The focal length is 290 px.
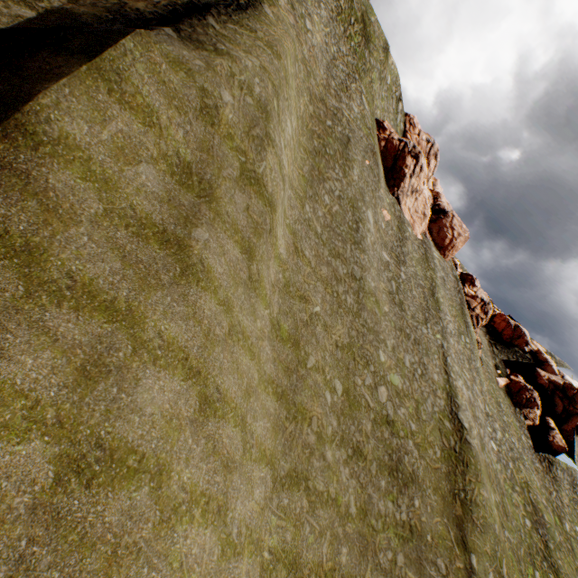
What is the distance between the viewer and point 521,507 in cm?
3431

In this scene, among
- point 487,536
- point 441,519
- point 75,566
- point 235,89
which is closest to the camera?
point 75,566

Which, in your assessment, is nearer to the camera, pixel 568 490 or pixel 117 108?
pixel 117 108

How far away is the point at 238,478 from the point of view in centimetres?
1145

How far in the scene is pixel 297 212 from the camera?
21547 mm

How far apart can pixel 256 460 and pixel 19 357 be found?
10073 millimetres

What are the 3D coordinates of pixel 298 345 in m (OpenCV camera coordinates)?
(0.60, 3.59, 18.41)

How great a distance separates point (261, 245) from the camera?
1548cm

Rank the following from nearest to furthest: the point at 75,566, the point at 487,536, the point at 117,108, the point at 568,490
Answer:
the point at 75,566 < the point at 117,108 < the point at 487,536 < the point at 568,490

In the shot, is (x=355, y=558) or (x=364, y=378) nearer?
(x=355, y=558)

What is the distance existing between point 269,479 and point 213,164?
592 inches

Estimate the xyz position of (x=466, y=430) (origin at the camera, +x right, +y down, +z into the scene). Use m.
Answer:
(18.21, 14.50, 29.66)

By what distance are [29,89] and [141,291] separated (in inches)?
269

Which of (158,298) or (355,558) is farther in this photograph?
(355,558)

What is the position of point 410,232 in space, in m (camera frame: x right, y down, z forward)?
(17.48, -8.12, 41.59)

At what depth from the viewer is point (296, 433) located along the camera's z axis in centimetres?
1628

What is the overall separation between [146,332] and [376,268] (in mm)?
25113

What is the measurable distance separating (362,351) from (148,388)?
18499 millimetres

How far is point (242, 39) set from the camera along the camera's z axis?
17875 millimetres

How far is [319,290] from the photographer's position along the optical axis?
21922 mm

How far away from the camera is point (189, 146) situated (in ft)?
41.0

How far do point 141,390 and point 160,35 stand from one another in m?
14.9

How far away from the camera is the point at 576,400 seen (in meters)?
52.8
